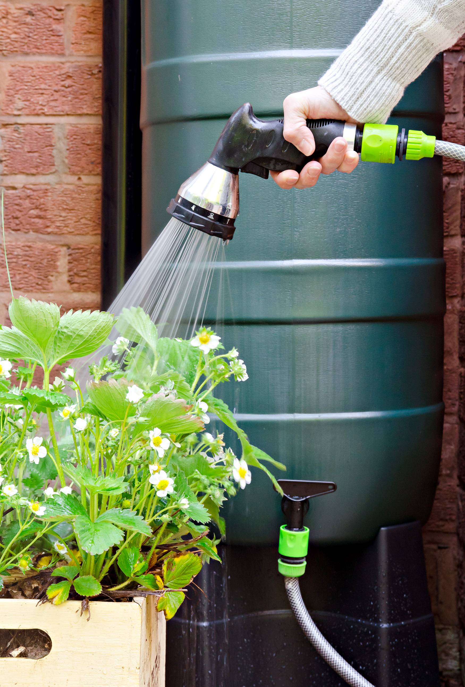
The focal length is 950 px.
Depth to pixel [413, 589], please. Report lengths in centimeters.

109.1 centimeters

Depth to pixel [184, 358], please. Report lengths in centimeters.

82.2 centimeters

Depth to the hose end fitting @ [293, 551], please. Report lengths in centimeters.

102.5 centimeters

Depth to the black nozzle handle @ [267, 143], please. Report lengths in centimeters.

87.0 centimeters

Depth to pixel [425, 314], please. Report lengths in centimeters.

109.5 centimeters

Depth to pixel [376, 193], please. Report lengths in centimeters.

105.1 centimeters

